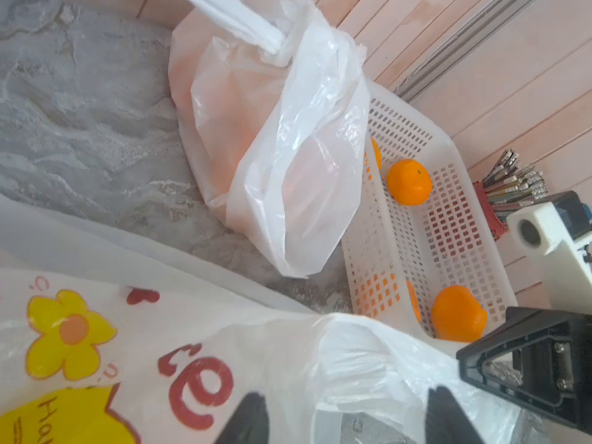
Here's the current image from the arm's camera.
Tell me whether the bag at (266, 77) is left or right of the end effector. The bag at (266, 77)? left.
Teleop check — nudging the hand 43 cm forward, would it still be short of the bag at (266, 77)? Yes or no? No.
